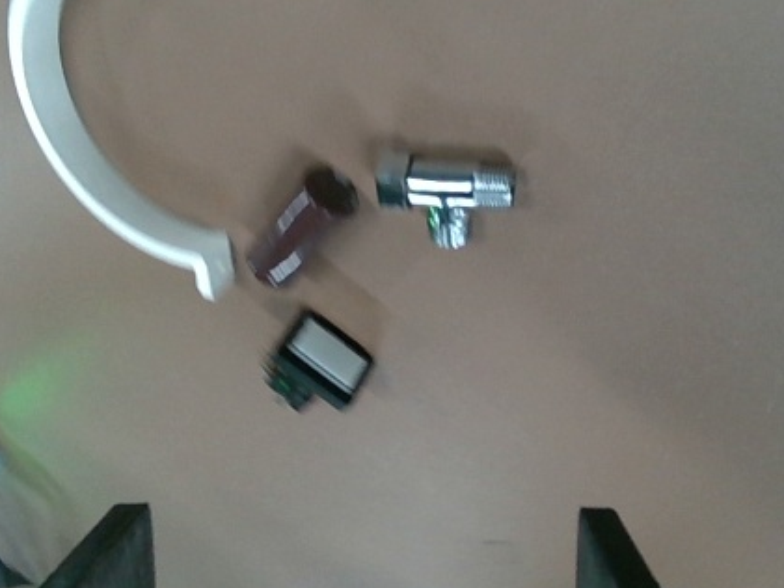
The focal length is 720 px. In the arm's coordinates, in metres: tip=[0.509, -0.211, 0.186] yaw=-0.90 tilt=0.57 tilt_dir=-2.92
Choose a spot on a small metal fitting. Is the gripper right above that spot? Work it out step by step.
Small metal fitting: pixel (451, 190)
Going straight down, the gripper lands at: (492, 196)
Gap right in the image ~ -0.017 m
Gap up in the image ~ 0.002 m
Image right, in the arm's axes = (cos(yaw), sin(yaw)) = (cos(-0.90), sin(-0.90)) = (0.622, -0.783)
Image up, in the arm's axes = (-sin(yaw), cos(yaw)) = (0.783, 0.622)
Move = gap right * image right + gap up * image up = -0.017 * (0.622, -0.783) + 0.002 * (0.783, 0.622) = (-0.009, 0.015) m
New position = tip + move = (0.509, -0.211) + (-0.009, 0.015) = (0.500, -0.196) m
Distance to move = sqrt((-0.009)**2 + 0.015**2) = 0.017 m
Lined up (within 0.02 m)? 0.017 < 0.02, so yes
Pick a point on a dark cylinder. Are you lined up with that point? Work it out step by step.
Dark cylinder: pixel (323, 201)
Going straight down, the gripper lands at: (492, 196)
Gap right in the image ~ -0.074 m
Gap up in the image ~ -0.008 m
Image right, in the arm's axes = (cos(yaw), sin(yaw)) = (cos(-0.90), sin(-0.90)) = (0.622, -0.783)
Image up, in the arm's axes = (-sin(yaw), cos(yaw)) = (0.783, 0.622)
Move = gap right * image right + gap up * image up = -0.074 * (0.622, -0.783) + (-0.008) * (0.783, 0.622) = (-0.052, 0.053) m
New position = tip + move = (0.509, -0.211) + (-0.052, 0.053) = (0.457, -0.158) m
Distance to move = sqrt((-0.052)**2 + 0.053**2) = 0.074 m
Lined up (within 0.02 m)? 0.074 >= 0.02, so no
